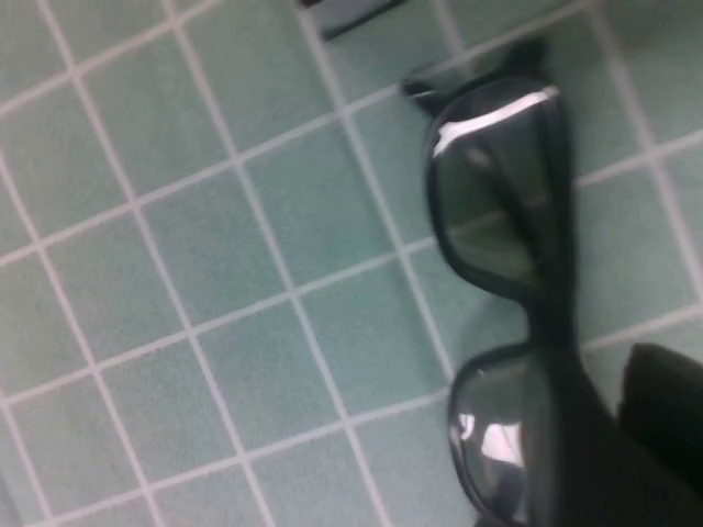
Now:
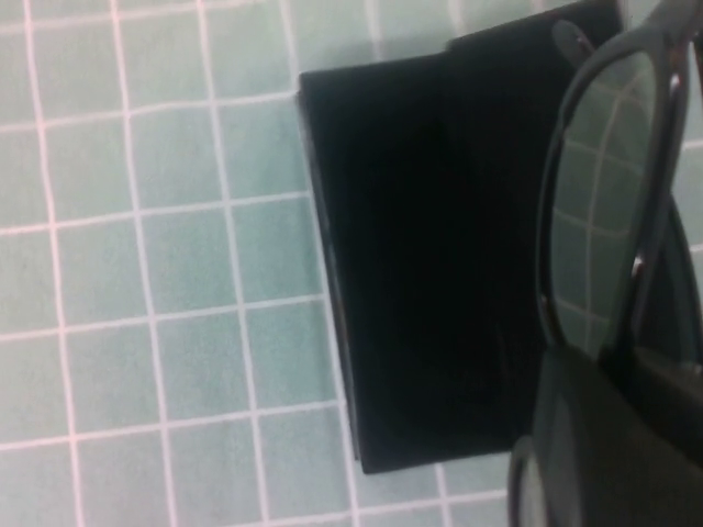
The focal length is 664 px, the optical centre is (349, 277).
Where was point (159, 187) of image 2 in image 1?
out of view
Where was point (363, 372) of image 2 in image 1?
out of view
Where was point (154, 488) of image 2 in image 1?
[92, 157]
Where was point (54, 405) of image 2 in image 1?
out of view
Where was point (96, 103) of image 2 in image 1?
out of view
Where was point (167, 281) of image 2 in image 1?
out of view
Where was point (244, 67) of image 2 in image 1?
out of view
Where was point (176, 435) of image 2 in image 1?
[94, 84]
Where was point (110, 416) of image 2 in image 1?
[14, 87]
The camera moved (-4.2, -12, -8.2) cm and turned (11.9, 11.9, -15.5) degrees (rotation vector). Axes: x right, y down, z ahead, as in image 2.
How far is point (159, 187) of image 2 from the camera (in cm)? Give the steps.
In image 1: out of view, so can't triangulate
Estimated depth ≈ 31.7 cm
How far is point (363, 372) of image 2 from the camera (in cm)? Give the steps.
In image 1: out of view, so can't triangulate
Estimated depth ≈ 27.0 cm
